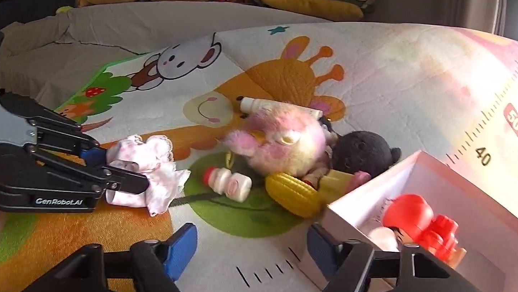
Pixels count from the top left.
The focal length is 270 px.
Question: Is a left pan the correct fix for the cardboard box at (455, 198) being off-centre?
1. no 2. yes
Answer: 1. no

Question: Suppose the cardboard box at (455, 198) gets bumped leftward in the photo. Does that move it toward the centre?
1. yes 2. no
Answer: 1. yes

